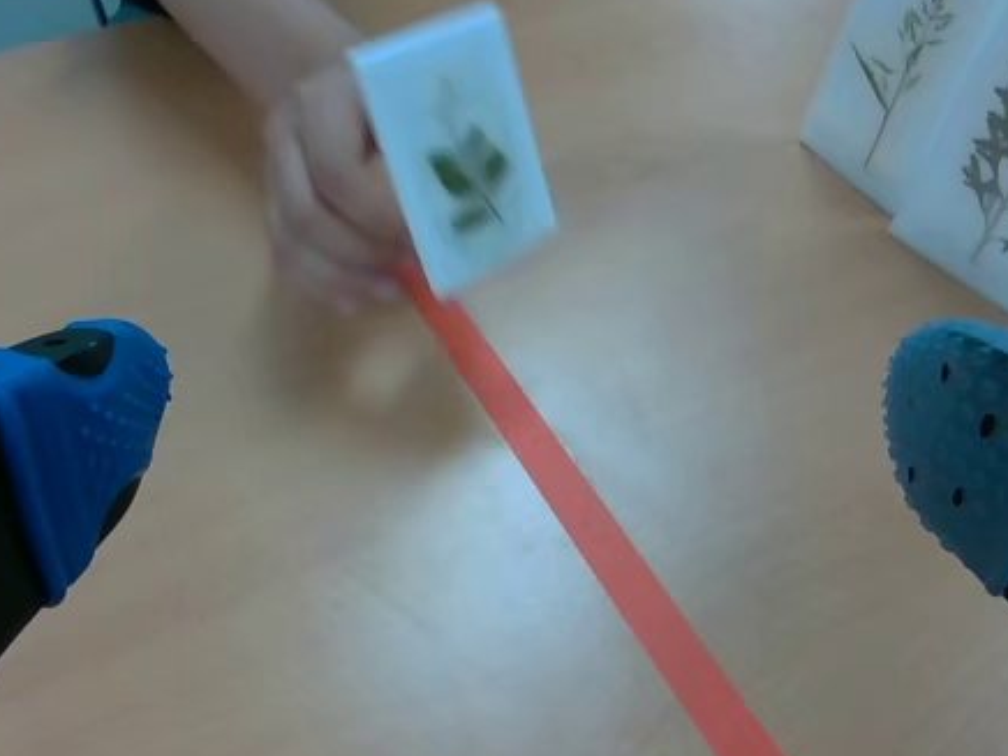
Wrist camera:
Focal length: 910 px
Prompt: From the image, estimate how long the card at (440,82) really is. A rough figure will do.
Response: Looks like 0.10 m.

